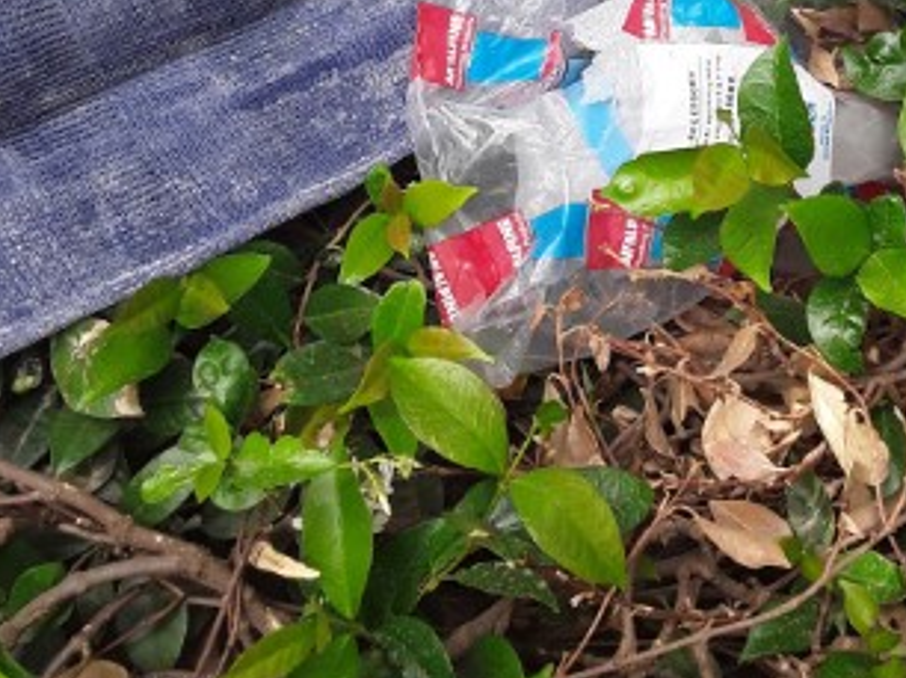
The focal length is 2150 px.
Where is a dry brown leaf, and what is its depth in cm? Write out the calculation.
Location: (848, 433)
Opposite edges: (812, 374), (880, 481)
Span in the image = sqrt((880 - 812)^2 + (481 - 374)^2) = 127 px
Real span ≈ 4.4 cm
Depth = focal length * real span / span in the image = 2150 * 4.4 / 127 = 74.5 cm
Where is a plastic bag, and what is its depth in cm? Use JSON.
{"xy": [575, 116], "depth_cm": 86.3}
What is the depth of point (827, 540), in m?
0.745
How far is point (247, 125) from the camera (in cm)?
86.9
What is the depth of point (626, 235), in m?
0.840
